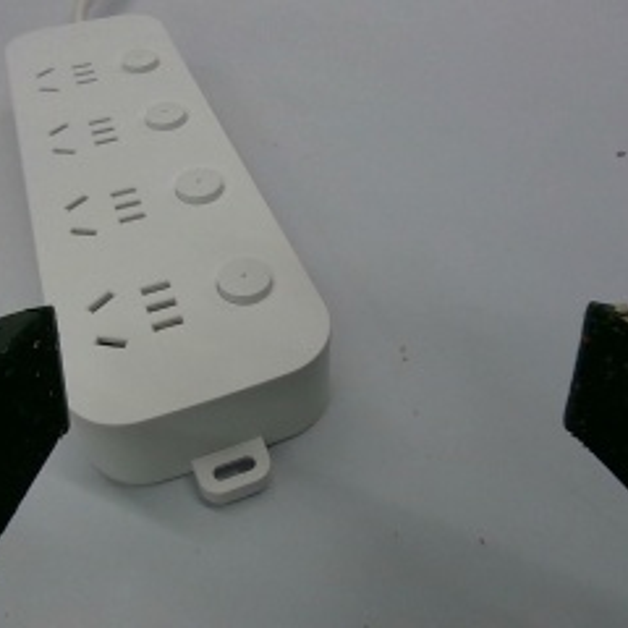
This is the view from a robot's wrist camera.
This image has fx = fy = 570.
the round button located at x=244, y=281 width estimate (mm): 13
